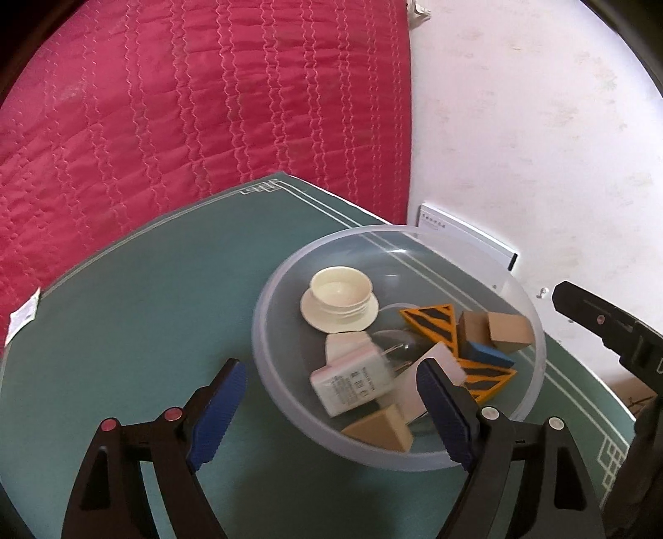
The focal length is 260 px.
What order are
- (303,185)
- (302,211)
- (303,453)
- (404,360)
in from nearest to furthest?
(303,453) < (404,360) < (302,211) < (303,185)

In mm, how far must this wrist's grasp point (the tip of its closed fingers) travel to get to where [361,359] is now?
21

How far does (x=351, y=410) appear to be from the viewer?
14.8 cm

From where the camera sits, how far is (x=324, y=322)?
194mm

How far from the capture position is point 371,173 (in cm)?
71.4

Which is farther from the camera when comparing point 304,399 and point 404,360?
point 404,360

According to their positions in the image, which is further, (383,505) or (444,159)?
(444,159)

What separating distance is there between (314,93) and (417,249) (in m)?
0.503

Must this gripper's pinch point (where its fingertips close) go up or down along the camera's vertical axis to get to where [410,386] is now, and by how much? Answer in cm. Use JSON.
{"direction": "down", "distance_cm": 2.4}

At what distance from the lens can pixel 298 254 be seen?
225 mm

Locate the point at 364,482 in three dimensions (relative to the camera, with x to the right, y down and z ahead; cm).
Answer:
(1.8, 11.3, 11.9)

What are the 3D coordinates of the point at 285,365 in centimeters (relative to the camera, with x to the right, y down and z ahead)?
(-3.0, 4.7, 15.4)

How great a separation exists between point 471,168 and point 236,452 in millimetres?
852

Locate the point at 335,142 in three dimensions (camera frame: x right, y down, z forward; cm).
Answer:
(0.5, -39.5, 59.3)

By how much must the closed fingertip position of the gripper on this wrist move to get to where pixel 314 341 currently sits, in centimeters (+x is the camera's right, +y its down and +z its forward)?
(-1.5, 0.4, 6.5)

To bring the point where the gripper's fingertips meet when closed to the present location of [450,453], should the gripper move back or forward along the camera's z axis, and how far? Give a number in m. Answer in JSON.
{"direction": "back", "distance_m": 0.063}

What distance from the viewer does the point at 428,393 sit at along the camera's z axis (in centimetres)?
9.5

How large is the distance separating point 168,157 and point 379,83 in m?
0.588

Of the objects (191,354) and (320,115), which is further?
(320,115)

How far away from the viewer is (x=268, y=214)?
369 mm

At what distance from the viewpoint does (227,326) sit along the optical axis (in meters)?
0.212

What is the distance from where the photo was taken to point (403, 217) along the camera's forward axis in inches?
36.57

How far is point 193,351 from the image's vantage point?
192 mm

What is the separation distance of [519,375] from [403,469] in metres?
0.117

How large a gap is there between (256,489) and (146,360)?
0.153 m

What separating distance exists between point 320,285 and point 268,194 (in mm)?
302

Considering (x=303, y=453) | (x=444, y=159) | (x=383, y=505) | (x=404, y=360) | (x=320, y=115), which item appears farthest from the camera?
(x=444, y=159)
